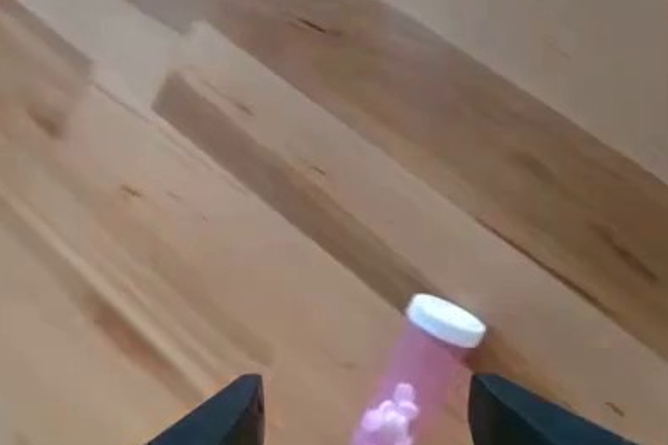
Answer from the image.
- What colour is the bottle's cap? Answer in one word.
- White
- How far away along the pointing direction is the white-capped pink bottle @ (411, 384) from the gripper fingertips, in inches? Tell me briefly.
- Roughly 3.7 inches ahead of the tips.
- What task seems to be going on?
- Picking up a bottle
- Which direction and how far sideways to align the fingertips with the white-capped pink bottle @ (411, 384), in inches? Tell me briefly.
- Close to 0.9 inches right.
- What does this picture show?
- A pink bottle with a white cap lies on a wooden surface between two dark gripper fingers.
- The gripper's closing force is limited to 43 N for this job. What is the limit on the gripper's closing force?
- 43 N
